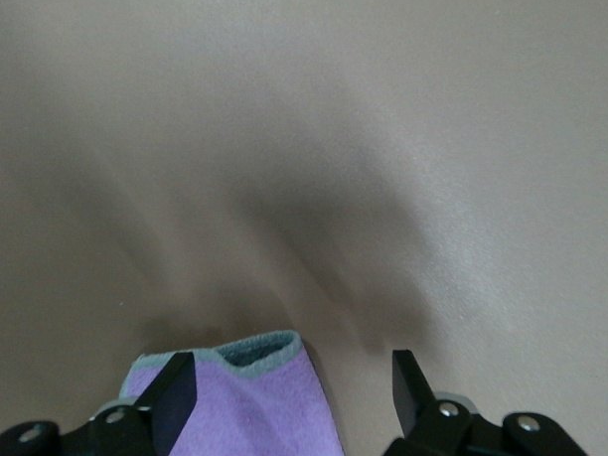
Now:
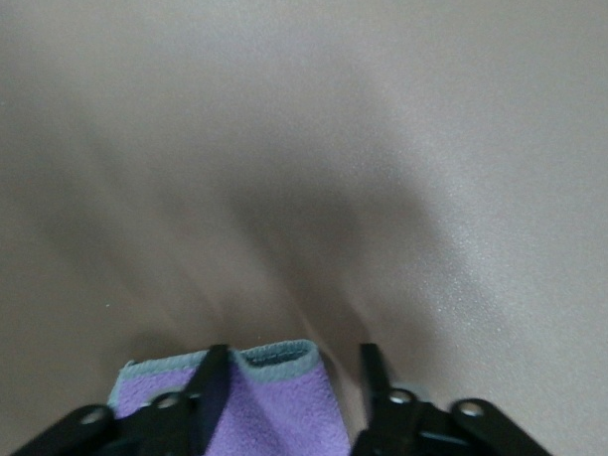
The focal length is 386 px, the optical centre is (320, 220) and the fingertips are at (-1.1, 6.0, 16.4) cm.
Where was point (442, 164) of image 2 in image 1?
[424, 169]
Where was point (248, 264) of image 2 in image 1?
[251, 259]
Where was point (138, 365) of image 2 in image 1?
[144, 358]
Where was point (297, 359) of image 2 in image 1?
[281, 348]
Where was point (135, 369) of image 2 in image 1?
[141, 361]
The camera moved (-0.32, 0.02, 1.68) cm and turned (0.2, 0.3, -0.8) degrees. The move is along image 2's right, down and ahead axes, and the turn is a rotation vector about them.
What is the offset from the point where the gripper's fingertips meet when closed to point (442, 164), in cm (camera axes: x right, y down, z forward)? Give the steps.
Same point in image 1: (424, 169)
Lens distortion: small
Corrected for the turn = (424, 169) rotated by (-0.2, -0.3, 0.8) degrees = (422, 172)
Parallax in x = 422 - 442 = -20 px
Pixels from centre = 422 - 320 = 102 px
Depth = (focal length * move right - pixels from centre * move ahead) / parallax = (386 * (-0.32) - 102 * 1.68) / (-20) = (-123.52 - 171.36) / (-20) = -294.88 / (-20) = 14.7 cm
Right of the camera = (x - centre x) * depth / focal length = (442 - 320) * 14.7 / 386 = 4.6 cm
Down from the camera = (y - centre y) * depth / focal length = (164 - 220) * 14.7 / 386 = -2.1 cm
Offset = (right, down, depth) - fingertips = (4.6, -2.1, 14.7) - (-1.1, 6.0, 16.4) = (5.7, -8.1, -1.7) cm
Between the fingers? no
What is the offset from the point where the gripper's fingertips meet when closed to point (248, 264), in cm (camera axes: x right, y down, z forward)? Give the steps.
Same point in image 1: (251, 259)
Lens distortion: small
Corrected for the turn = (251, 259) rotated by (-0.2, -0.3, 0.8) degrees = (248, 259)
Parallax in y = 259 - 264 = -5 px, too small to triangulate
Estimated depth ≈ 15.4 cm
Right of the camera = (x - centre x) * depth / focal length = (248 - 320) * 15.4 / 386 = -2.9 cm
Down from the camera = (y - centre y) * depth / focal length = (264 - 220) * 15.4 / 386 = 1.8 cm
Offset = (right, down, depth) - fingertips = (-2.9, 1.8, 15.4) - (-1.1, 6.0, 16.4) = (-1.8, -4.2, -1.0) cm
Between the fingers? no
